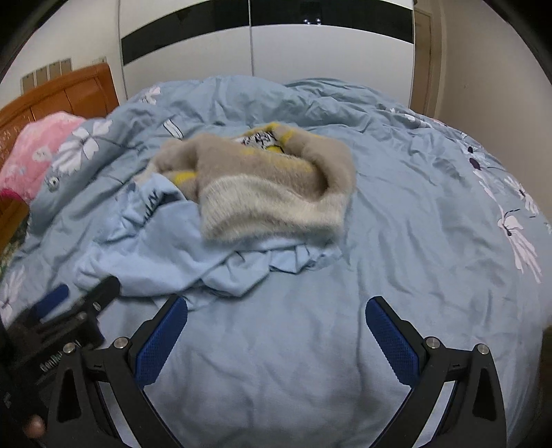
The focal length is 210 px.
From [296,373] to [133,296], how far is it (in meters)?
0.18

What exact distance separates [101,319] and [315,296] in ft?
0.77

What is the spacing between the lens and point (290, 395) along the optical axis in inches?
4.49

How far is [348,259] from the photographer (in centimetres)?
21.1

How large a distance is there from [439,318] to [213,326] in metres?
0.20

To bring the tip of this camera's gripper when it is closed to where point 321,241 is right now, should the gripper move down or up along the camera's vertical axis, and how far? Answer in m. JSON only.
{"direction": "up", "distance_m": 0.029}

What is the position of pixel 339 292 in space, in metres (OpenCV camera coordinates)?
(0.059, 0.051, 0.181)

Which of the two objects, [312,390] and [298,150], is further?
[298,150]

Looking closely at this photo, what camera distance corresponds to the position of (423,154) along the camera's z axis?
0.40 meters

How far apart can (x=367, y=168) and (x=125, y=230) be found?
15.94 inches

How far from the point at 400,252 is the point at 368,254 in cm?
4.2

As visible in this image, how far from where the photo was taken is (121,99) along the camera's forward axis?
110.1 centimetres

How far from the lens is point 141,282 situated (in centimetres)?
17.5

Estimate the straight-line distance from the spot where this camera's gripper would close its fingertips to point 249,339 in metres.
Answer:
0.06

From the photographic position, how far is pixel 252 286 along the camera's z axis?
0.20 meters

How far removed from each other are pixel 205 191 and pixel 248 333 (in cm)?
13.1

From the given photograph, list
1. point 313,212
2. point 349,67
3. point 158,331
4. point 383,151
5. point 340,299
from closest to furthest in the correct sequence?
point 158,331 < point 340,299 < point 313,212 < point 383,151 < point 349,67

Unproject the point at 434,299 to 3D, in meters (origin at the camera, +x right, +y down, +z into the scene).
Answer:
(0.151, 0.061, 0.151)

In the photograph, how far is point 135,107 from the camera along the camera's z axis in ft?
1.31

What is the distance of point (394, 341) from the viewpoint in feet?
0.24

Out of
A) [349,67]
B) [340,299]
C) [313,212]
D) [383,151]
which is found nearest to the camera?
[340,299]

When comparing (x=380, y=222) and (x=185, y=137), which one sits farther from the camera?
(x=185, y=137)

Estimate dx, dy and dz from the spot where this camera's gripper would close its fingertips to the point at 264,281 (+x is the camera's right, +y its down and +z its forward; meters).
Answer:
(-0.011, 0.008, 0.074)

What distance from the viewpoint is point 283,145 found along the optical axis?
0.849 ft

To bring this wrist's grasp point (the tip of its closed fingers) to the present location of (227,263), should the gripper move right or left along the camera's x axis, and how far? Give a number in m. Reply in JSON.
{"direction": "left", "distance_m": 0.045}

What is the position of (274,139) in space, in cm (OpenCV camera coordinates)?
(0.0, -12.9, 26.6)
